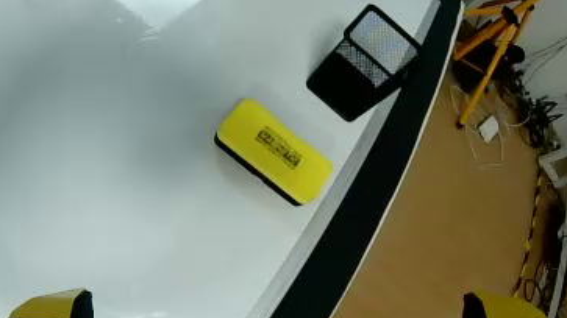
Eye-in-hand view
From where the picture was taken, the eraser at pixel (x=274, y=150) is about 30.1 cm away.
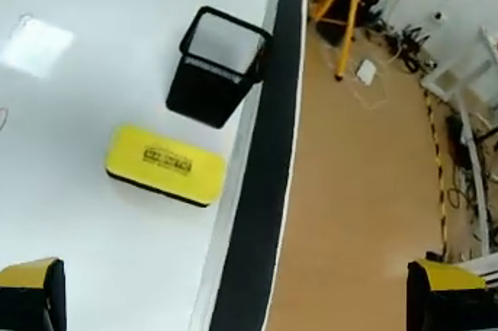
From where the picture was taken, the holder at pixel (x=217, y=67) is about 26.1 cm away.
